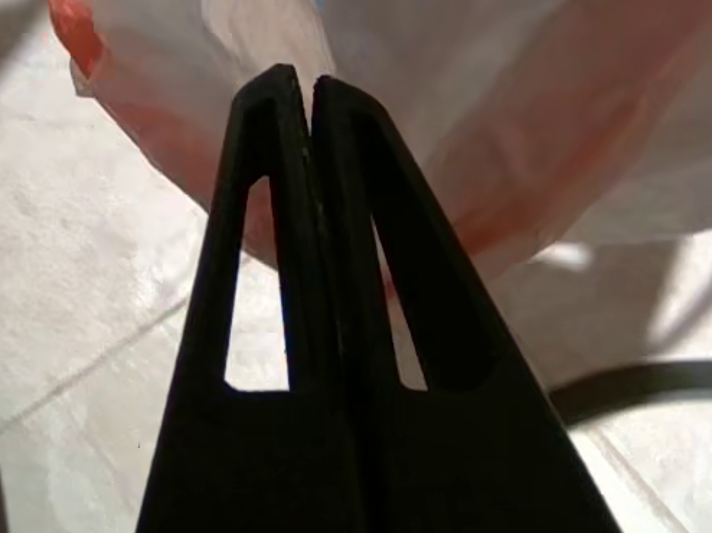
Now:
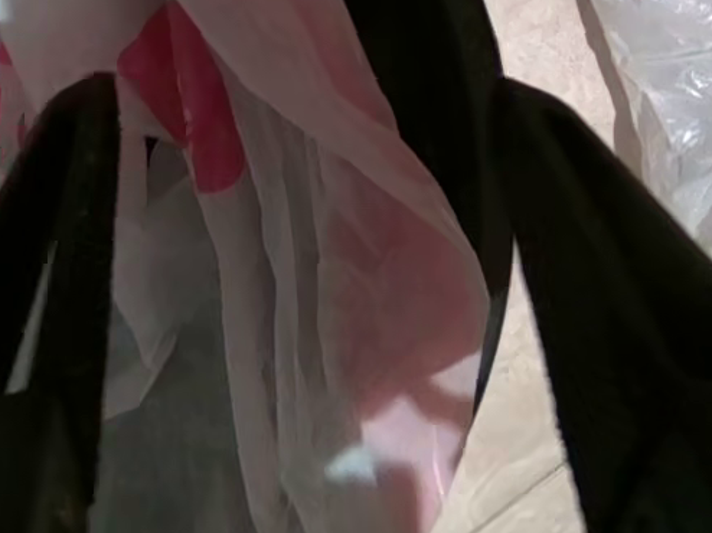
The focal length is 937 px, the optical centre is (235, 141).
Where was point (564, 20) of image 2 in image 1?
out of view
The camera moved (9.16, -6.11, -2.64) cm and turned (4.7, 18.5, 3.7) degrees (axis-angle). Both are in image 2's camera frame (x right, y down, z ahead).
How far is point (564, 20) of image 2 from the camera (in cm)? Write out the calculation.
Match in image 1: out of view, so can't triangulate
Estimated depth ≈ 44.9 cm
